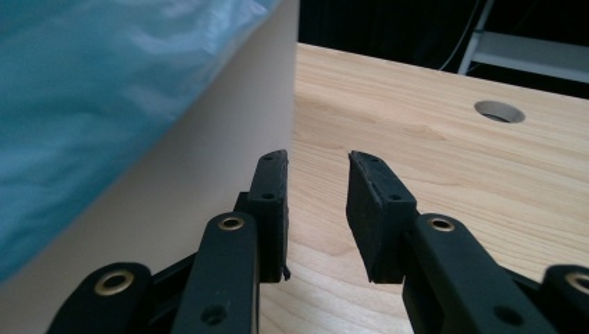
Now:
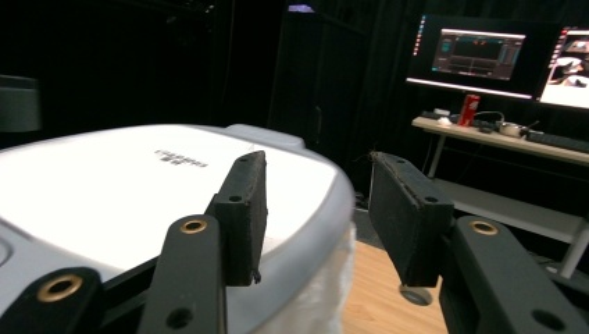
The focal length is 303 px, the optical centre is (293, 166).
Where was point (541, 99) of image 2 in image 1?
out of view
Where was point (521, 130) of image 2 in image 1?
out of view
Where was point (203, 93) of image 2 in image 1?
out of view
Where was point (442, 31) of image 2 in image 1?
out of view
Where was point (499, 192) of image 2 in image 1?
[566, 40]
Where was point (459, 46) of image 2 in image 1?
out of view
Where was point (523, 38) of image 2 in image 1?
out of view
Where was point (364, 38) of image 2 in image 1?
out of view
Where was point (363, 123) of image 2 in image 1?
out of view
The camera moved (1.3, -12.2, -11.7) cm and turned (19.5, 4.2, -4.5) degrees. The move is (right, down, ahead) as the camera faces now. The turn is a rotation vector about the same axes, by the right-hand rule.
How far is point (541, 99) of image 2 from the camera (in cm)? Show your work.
In image 1: out of view, so can't triangulate
Estimated depth ~ 143.8 cm
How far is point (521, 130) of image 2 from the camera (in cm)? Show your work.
In image 1: out of view, so can't triangulate
Estimated depth ~ 129.2 cm
